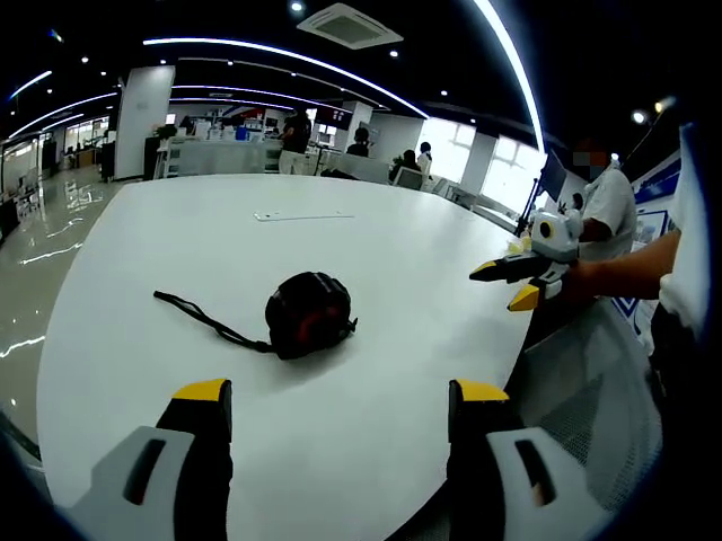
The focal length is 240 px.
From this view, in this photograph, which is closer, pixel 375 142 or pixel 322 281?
pixel 322 281

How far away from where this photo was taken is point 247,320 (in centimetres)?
26.4

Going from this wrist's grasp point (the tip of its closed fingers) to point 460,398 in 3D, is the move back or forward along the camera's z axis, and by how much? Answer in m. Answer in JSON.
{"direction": "back", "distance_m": 0.031}

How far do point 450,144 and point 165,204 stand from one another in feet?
20.980

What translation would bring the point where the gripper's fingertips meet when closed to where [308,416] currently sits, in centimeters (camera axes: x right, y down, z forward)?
(-4.3, 6.9, 7.0)

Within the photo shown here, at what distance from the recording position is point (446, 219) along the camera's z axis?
3.705 ft

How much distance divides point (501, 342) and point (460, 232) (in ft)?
2.370

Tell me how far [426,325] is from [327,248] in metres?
0.250

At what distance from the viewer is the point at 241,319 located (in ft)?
0.864

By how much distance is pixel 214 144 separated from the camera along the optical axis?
0.859 meters

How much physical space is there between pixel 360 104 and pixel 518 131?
4.481 metres

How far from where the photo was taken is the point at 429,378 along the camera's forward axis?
25.5 cm

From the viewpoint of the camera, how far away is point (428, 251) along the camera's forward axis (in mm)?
624

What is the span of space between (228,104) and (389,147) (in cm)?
500.3

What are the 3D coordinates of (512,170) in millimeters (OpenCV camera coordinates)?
(3641, -2374, 4095)

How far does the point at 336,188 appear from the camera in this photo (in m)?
1.042

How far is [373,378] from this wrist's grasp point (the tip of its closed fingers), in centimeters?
13.9

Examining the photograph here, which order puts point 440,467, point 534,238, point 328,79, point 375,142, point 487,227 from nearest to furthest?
point 440,467
point 534,238
point 487,227
point 328,79
point 375,142

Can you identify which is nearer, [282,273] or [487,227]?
[282,273]

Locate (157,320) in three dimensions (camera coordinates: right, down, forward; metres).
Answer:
(-0.235, 0.055, 0.212)

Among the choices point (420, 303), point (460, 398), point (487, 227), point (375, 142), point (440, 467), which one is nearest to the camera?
point (460, 398)

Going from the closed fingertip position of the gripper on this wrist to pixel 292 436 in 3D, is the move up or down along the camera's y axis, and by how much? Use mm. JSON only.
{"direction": "down", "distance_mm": 79}

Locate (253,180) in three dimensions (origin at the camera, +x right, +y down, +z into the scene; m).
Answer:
(-0.410, -0.393, 0.872)

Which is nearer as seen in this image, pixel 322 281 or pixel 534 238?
pixel 322 281

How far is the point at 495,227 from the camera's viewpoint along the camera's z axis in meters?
1.504

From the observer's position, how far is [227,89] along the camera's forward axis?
14.373ft

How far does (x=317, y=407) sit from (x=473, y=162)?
6146 millimetres
